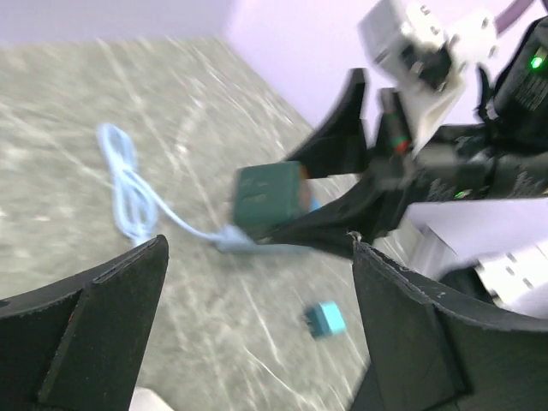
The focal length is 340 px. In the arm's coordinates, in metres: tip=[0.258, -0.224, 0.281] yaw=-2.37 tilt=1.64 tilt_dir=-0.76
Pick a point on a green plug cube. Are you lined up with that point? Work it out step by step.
Green plug cube: pixel (272, 193)
Spot straight below the gripper: (137, 394)
Gap right in the picture ≈ 0.034 m
Gap up in the picture ≈ 0.104 m
Picture right, in the arm's axes = (cos(yaw), sin(yaw)) = (cos(-2.37), sin(-2.37)) = (-0.717, -0.697)
Picture up, in the arm's axes = (-sin(yaw), cos(yaw)) = (0.697, -0.717)
Move = gap right * picture right + gap up * picture up = 0.034 * (-0.717, -0.697) + 0.104 * (0.697, -0.717) = (0.048, -0.098) m
New position = tip + move = (0.258, -0.224) + (0.048, -0.098) = (0.306, -0.322) m
Length of the move = sqrt(0.048^2 + (-0.098)^2) = 0.109 m
Lined up (within 0.02 m)? 0.109 >= 0.02, so no
